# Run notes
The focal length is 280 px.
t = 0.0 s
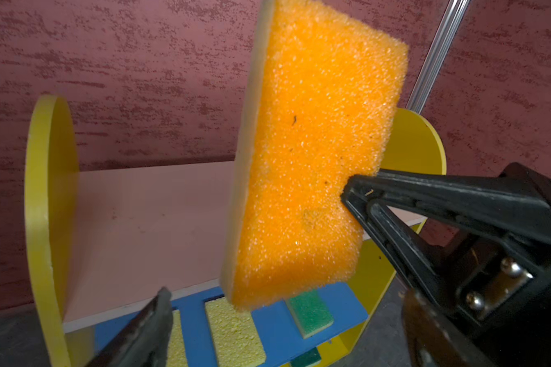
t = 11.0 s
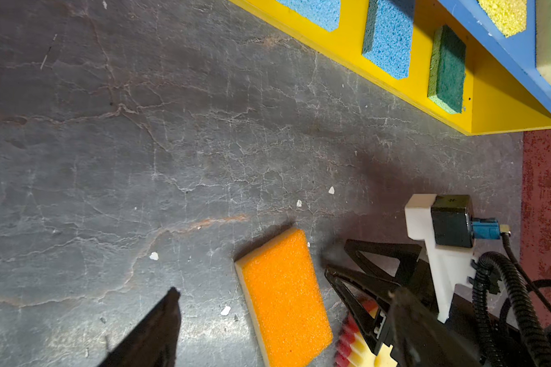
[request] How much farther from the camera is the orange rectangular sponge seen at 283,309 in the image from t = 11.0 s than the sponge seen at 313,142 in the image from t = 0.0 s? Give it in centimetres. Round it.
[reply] 14
